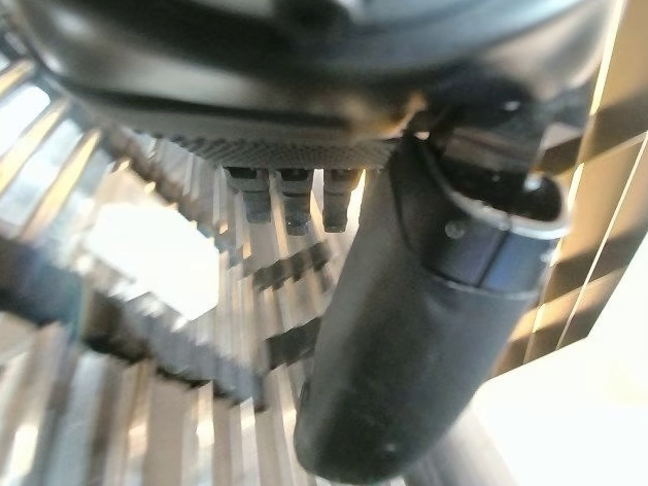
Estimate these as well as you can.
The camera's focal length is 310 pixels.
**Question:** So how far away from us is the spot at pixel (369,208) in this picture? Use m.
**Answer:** 0.061

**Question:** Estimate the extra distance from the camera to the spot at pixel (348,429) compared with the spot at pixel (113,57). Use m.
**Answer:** 0.025

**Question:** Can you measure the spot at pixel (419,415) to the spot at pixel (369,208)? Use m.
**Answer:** 0.047

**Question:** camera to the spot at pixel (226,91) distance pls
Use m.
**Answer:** 0.052

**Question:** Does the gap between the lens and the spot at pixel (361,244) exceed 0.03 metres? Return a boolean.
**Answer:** true

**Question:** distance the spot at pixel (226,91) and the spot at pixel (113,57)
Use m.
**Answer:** 0.015

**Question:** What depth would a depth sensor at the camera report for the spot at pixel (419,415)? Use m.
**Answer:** 0.066

